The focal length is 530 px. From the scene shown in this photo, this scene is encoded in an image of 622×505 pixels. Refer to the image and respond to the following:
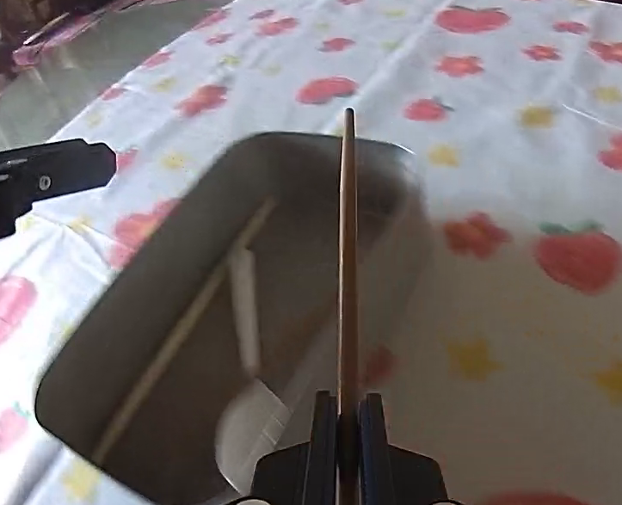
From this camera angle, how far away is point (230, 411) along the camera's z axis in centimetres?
22.4

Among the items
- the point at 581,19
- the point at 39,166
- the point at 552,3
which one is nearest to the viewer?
the point at 39,166

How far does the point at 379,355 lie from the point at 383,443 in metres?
0.154

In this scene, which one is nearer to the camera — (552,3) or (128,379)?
(128,379)

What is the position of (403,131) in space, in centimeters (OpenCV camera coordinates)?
(6.7, -9.0, 37.9)

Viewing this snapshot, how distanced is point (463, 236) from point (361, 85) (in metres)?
0.207

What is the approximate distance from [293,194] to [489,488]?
0.703 ft

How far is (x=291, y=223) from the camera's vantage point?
0.330 m

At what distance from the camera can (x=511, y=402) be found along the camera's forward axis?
0.215 metres

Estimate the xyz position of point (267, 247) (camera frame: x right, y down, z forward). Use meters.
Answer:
(-0.026, -0.003, 0.319)

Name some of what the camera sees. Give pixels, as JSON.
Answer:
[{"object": "tray", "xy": [394, 182]}]

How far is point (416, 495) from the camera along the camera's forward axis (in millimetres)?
85

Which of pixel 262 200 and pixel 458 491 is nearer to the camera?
pixel 458 491

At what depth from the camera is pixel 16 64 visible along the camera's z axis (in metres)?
1.457

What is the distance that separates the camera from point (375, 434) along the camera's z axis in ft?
0.329

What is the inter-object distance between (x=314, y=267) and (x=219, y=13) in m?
0.551

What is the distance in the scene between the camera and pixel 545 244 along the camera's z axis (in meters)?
0.273

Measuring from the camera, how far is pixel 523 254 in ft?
0.893
